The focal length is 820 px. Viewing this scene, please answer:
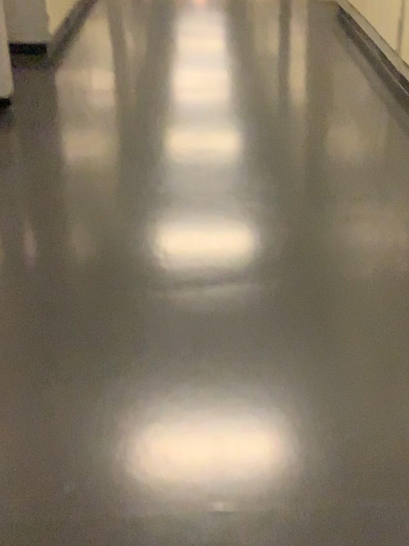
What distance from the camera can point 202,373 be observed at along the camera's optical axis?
2276mm

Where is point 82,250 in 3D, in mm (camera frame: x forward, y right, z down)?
(2955, -433, -82)

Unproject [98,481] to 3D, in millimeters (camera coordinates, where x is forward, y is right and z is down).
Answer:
(1915, -242, 478)

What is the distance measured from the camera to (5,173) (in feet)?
11.9

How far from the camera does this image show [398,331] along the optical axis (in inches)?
96.6

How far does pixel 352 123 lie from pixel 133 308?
2.12 meters

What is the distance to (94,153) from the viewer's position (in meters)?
3.83

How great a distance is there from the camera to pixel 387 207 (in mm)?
3262

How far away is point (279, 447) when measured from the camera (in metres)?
2.00

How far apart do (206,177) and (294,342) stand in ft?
4.38

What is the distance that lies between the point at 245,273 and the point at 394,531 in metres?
1.20

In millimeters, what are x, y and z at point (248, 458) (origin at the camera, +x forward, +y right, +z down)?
(1971, 106, 443)

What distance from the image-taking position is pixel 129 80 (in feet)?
16.0

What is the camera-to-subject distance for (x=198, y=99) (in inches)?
179

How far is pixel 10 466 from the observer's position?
6.45 ft

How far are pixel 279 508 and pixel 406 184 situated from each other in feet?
6.59

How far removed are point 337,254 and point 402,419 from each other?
935 mm
